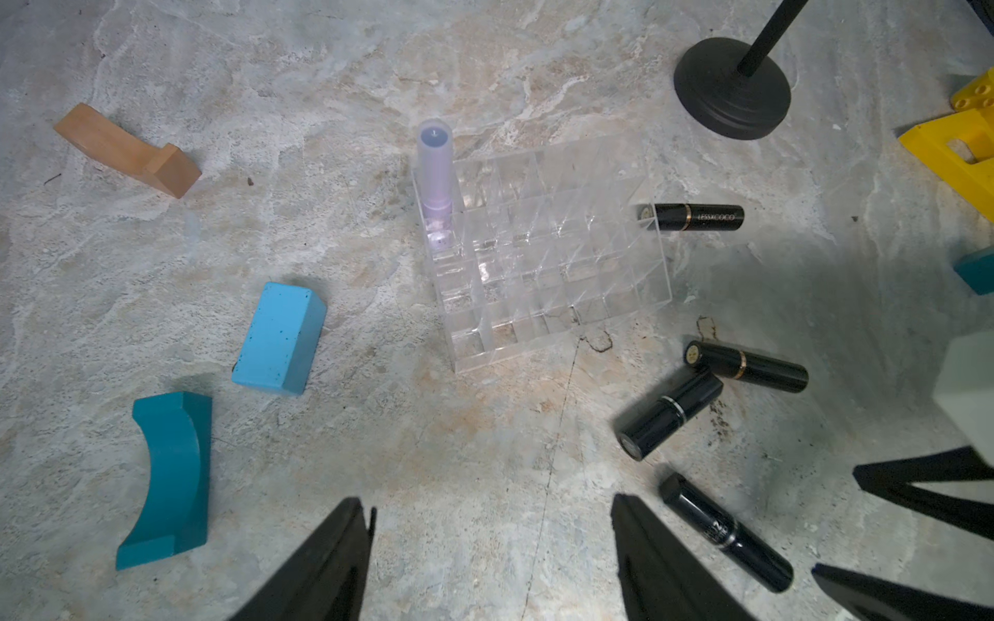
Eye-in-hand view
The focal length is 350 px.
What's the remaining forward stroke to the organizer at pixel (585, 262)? roughly 19.5 cm
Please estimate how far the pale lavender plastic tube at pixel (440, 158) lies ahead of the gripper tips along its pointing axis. roughly 11.2 cm
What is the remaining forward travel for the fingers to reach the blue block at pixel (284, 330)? roughly 11.1 cm
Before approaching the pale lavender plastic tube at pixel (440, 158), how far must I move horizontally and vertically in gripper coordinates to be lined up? 2.3 cm left / 7.6 cm up
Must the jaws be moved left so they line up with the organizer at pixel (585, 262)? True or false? false
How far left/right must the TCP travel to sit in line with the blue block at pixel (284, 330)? 11.6 cm left
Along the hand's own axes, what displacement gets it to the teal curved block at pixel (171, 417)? 16.9 cm left / 4.0 cm down / 8.0 cm forward
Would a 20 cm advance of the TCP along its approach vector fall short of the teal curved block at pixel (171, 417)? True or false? false
